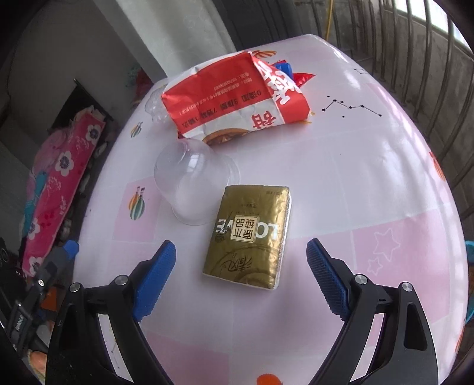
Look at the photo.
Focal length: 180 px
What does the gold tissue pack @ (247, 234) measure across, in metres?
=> Roughly 0.053 metres
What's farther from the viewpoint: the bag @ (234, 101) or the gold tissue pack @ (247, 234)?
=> The bag
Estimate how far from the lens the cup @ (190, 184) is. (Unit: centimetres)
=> Roughly 14.9 centimetres
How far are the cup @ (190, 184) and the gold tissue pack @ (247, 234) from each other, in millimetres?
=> Roughly 65 millimetres
